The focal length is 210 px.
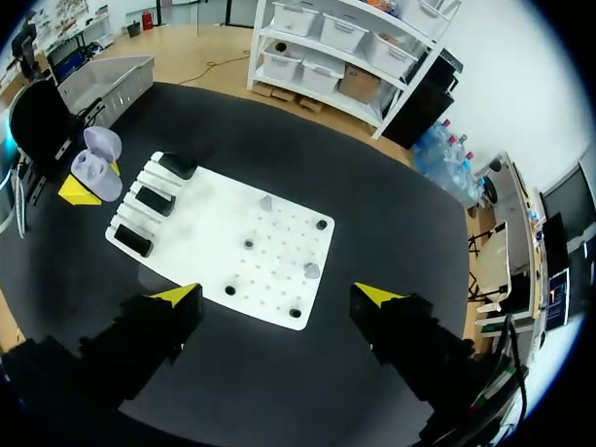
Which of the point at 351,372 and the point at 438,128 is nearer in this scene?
the point at 351,372

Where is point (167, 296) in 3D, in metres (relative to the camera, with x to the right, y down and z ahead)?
(-0.057, 0.033, 0.074)

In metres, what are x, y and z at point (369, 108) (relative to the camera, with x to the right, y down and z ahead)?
(0.624, -0.962, 1.467)

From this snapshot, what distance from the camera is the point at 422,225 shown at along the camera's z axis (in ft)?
1.146

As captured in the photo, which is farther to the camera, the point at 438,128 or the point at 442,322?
the point at 438,128

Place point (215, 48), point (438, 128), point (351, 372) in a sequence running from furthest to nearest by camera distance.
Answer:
point (215, 48) → point (438, 128) → point (351, 372)

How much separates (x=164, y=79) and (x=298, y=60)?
130.5 cm

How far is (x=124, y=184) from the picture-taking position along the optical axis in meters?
0.228

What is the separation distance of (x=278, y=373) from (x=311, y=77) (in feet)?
5.279

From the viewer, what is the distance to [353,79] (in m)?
1.263

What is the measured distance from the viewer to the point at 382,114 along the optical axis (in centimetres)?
150.9

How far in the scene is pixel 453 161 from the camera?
119.6 cm

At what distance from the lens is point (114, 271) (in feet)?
0.611

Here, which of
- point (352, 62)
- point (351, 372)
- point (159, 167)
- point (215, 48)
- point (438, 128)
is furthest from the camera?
point (215, 48)

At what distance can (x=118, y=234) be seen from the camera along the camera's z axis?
179 mm

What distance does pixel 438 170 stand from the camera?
1.279 meters

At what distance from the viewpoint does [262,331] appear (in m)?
0.221

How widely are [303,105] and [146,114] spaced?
1.420 metres

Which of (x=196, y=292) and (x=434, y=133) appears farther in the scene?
(x=434, y=133)

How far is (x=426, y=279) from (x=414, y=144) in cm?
174.6

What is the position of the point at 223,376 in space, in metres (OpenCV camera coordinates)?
(-0.087, 0.189, 0.187)

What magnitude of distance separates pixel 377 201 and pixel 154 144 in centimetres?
39.5

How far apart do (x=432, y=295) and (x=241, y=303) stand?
1.065ft
